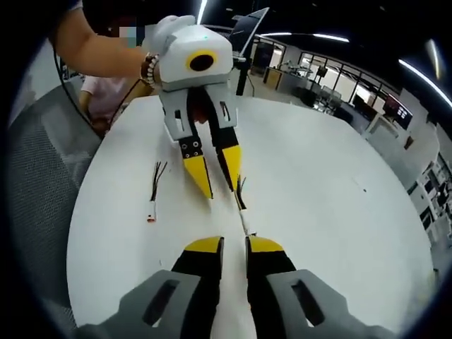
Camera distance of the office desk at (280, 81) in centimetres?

Depth: 387.3 centimetres.

